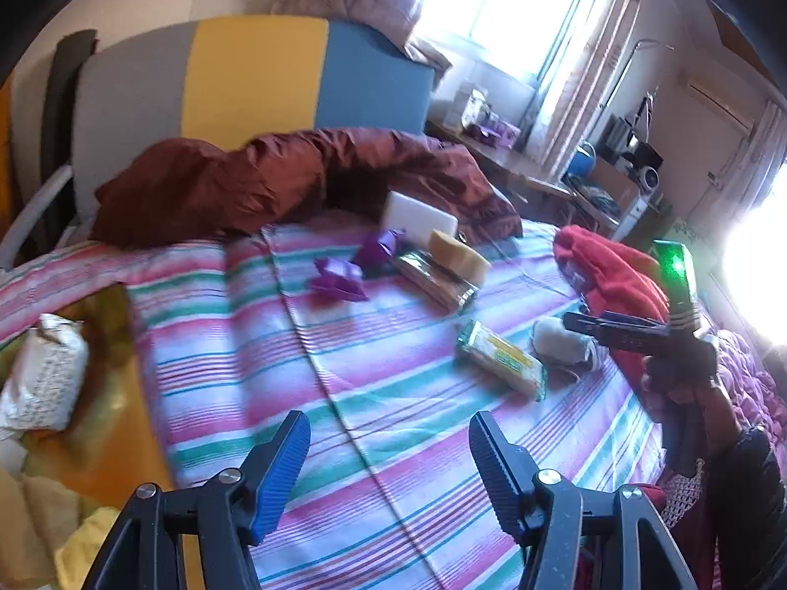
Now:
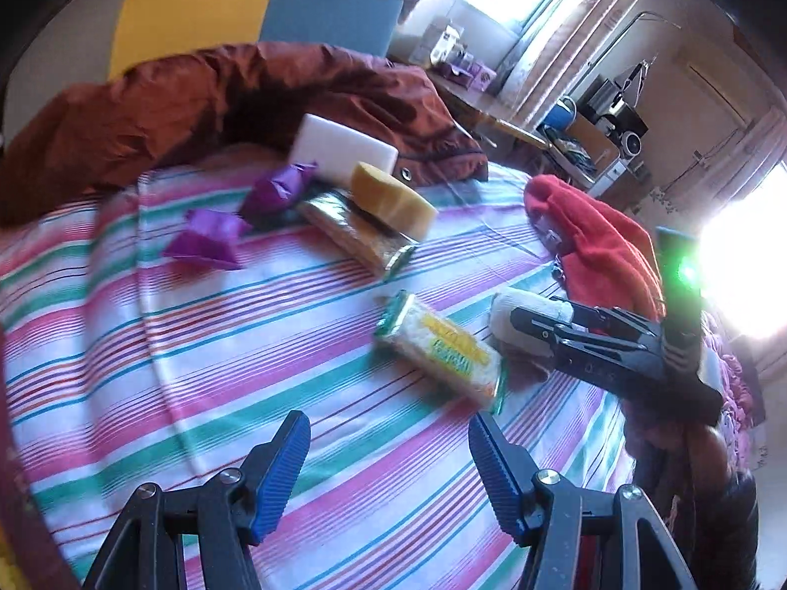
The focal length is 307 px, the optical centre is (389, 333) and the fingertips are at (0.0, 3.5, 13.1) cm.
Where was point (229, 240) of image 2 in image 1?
[359, 281]
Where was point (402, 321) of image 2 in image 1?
[474, 338]
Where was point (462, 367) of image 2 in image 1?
[516, 368]
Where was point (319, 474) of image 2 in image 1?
[427, 432]
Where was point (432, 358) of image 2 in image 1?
[496, 362]
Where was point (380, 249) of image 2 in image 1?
[454, 292]
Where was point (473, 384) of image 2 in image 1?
[524, 380]
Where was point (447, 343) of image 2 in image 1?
[504, 352]
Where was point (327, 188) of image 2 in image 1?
[411, 248]
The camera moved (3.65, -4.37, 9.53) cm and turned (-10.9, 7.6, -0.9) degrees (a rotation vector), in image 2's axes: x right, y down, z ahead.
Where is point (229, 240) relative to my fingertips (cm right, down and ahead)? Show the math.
In image 1: (359, 281)
Lens distortion: too large to triangulate
Depth ≈ 16.6 cm
Right of the camera ≈ -10.0 cm
Down from the camera ≈ -5.8 cm
Offset = (right, down, depth) − fingertips = (-10.0, -5.8, 16.6) − (0.0, 3.5, 13.1) = (-10.0, -9.3, 3.5) cm
Would the fingertips close on that exact spot? no
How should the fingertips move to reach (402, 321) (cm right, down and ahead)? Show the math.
In image 1: (474, 338)
Lens distortion: small
Corrected for the turn = (474, 338) rotated by (10.9, -7.6, 0.9) degrees = (433, 281)
Disparity in y = 281 − 321 = -40 px
Pixels from centre = 281 − 333 = -52 px
Depth = (focal length × move down − pixels from centre × move ahead) / disparity = (307 × (-4.37) − (-52) × 9.53) / (-40) = (-1341.59 − (-495.56)) / (-40) = -846.03 / (-40) = 21.2 cm
Right of the camera = (x − centre x) × depth / focal length = (402 − 389) × 21.2 / 307 = 0.9 cm
Down from the camera = (y − centre y) × depth / focal length = (321 − 333) × 21.2 / 307 = -0.8 cm
Offset = (right, down, depth) − fingertips = (0.9, -0.8, 21.2) − (0.0, 3.5, 13.1) = (0.9, -4.3, 8.1) cm
Would the fingertips close on that exact spot? no
